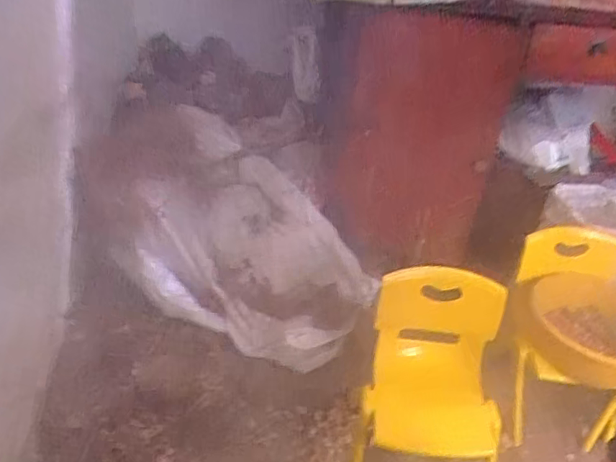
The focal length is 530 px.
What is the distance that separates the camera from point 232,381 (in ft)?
4.597

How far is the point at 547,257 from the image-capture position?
132.8 centimetres

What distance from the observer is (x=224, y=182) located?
60.36 inches

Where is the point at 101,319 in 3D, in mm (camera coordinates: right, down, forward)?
(-501, 216, 1341)

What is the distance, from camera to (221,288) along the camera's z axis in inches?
56.40

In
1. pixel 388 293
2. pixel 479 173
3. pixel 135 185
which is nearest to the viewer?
pixel 388 293

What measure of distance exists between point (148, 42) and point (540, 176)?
1.184m

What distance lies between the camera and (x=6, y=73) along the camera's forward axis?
112.2cm

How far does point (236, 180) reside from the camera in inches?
58.17

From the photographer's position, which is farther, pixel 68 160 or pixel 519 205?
pixel 519 205

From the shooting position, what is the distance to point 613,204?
1454mm

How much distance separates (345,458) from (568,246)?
78.2cm

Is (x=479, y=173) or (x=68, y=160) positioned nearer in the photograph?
(x=68, y=160)

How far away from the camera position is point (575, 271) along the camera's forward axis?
135.0 centimetres

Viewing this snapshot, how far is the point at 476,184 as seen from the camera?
1529mm

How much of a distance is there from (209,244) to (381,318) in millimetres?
510

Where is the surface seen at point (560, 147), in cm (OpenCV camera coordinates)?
(71.1, -23.7, 146.1)

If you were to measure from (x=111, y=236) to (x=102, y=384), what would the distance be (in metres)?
0.355

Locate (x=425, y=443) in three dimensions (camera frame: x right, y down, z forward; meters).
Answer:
(0.252, 0.456, 1.131)

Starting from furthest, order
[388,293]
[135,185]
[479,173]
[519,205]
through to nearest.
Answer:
[519,205] > [479,173] > [135,185] > [388,293]

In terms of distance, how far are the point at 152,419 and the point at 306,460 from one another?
0.388 metres

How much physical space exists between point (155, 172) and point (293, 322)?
530 mm

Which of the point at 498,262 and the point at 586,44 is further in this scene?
the point at 498,262
